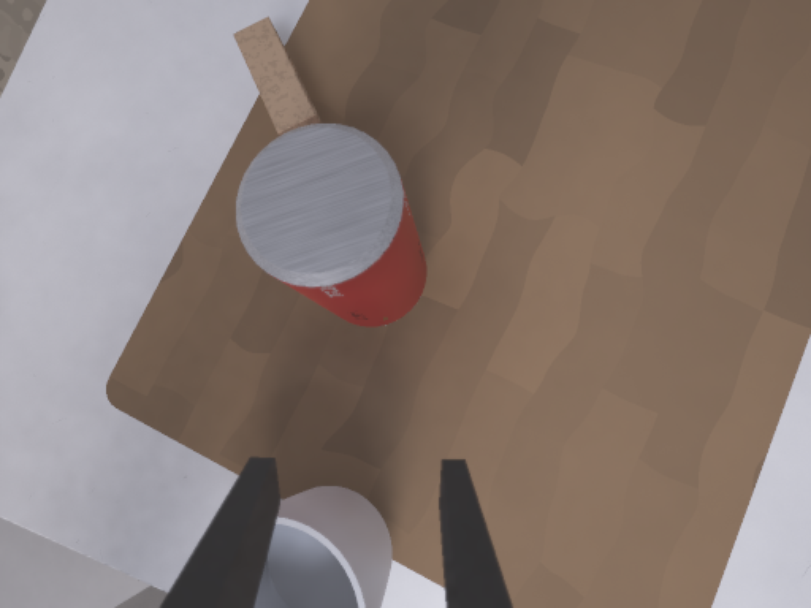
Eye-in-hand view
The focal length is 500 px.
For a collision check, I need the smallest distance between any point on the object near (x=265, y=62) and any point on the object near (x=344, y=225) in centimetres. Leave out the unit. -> 5.2
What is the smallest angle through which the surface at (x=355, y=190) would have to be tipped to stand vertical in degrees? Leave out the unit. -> 90
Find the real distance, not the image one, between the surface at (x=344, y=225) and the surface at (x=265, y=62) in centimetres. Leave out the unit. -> 16.3
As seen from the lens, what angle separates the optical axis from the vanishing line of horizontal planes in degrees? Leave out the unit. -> 78
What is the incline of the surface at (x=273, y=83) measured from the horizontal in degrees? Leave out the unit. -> 0
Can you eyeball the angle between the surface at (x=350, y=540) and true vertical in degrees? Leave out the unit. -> 2
